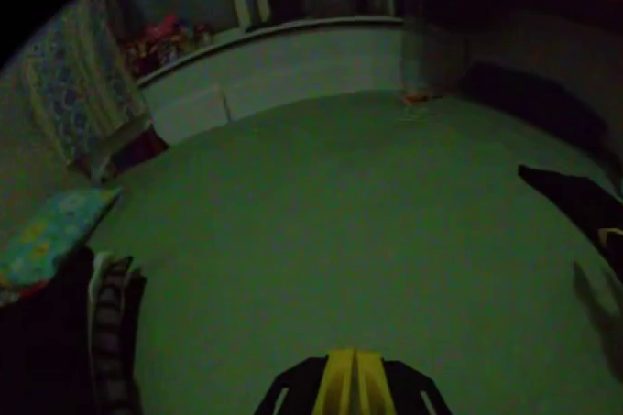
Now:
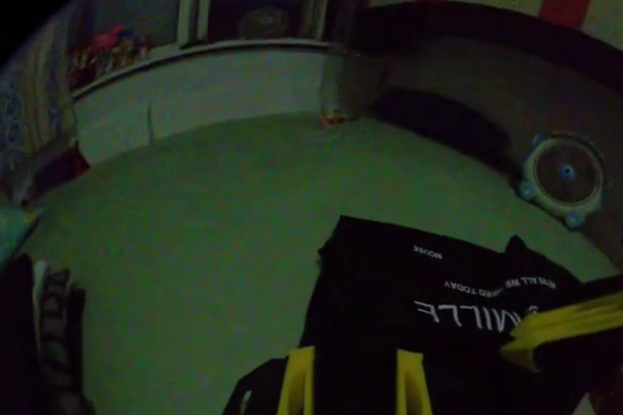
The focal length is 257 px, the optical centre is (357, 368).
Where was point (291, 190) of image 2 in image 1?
[357, 176]
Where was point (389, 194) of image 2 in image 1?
[468, 182]
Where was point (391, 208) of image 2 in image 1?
[467, 199]
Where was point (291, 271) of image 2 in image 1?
[340, 272]
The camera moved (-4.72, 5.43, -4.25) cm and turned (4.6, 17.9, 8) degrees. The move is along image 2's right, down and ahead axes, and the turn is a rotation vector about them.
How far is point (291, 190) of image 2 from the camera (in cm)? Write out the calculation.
In image 1: (357, 176)
Lens distortion: too large to triangulate
Depth by eye ≈ 50.5 cm
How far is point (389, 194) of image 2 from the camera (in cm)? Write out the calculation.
In image 1: (468, 182)
Lens distortion: too large to triangulate
Depth by eye ≈ 54.7 cm
